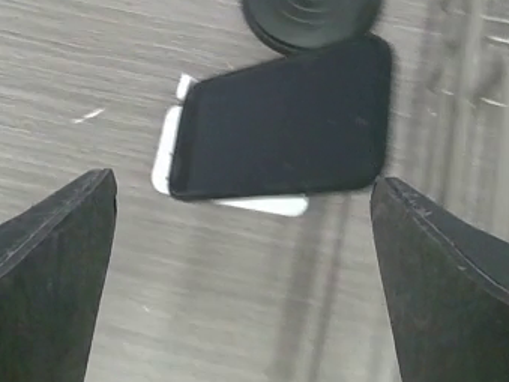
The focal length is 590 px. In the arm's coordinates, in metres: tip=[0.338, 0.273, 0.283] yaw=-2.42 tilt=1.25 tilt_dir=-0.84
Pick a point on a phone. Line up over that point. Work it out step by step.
Phone: pixel (295, 125)
Spot straight below the gripper: (259, 290)
Error right in the image ~ 0.020 m
Error up in the image ~ 0.065 m
Image right, in the arm's axes = (cos(yaw), sin(yaw)) = (cos(-2.42), sin(-2.42)) = (-0.751, -0.661)
Image up, in the arm's axes = (-sin(yaw), cos(yaw)) = (0.661, -0.751)
Move = error right * image right + error up * image up = 0.020 * (-0.751, -0.661) + 0.065 * (0.661, -0.751) = (0.028, -0.062) m
New position = tip + move = (0.338, 0.273) + (0.028, -0.062) = (0.366, 0.211) m
Length of the move = sqrt(0.028**2 + (-0.062)**2) = 0.068 m
Lined up to begin with (within 0.02 m)? 0.068 >= 0.02, so no
